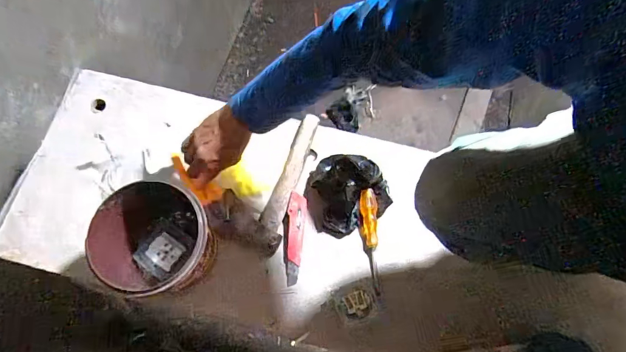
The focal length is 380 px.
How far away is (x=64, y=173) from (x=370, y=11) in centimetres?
66.2

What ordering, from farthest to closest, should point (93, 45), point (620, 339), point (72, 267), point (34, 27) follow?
1. point (93, 45)
2. point (34, 27)
3. point (72, 267)
4. point (620, 339)

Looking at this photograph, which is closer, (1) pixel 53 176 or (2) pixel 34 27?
(1) pixel 53 176

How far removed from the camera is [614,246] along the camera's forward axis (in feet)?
1.416

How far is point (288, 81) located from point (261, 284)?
0.367 metres

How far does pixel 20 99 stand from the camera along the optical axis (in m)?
1.080

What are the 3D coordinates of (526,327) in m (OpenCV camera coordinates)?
(0.345, 0.245, 0.618)

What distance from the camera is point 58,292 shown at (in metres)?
0.718

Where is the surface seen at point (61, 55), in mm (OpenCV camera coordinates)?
(-763, -365, 1161)

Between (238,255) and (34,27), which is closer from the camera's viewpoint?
(238,255)

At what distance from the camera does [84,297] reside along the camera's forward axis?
726mm

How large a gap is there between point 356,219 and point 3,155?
991mm

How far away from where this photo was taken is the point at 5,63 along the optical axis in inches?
40.20

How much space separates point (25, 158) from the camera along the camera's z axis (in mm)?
1101

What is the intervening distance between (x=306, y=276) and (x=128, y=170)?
1.267 feet

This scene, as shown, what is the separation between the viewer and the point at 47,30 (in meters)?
1.110

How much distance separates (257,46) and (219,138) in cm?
234.9

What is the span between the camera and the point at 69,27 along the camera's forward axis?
3.950 feet

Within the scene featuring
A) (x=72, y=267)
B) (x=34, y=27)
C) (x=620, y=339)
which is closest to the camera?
(x=620, y=339)

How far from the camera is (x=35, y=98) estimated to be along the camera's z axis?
3.691ft

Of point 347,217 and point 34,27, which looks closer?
point 347,217

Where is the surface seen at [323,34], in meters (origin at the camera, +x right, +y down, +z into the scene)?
(0.013, -0.162, 0.441)

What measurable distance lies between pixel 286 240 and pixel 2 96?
0.914 m
